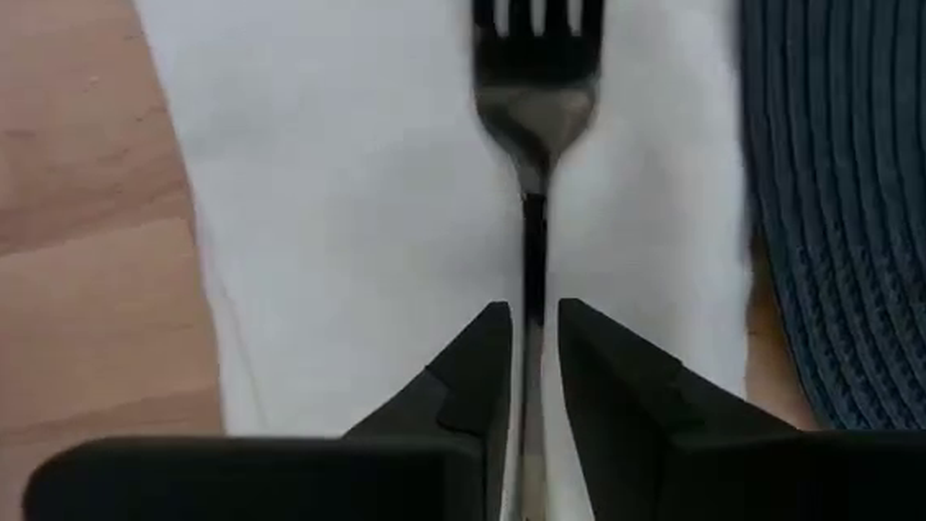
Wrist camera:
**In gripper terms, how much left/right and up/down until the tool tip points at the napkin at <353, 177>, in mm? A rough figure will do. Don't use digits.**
Left: forty-one millimetres; up: twenty-five millimetres

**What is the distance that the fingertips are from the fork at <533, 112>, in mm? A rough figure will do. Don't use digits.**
Forty-six millimetres

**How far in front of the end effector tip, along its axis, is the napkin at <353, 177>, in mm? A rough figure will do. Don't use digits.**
Twenty-two millimetres

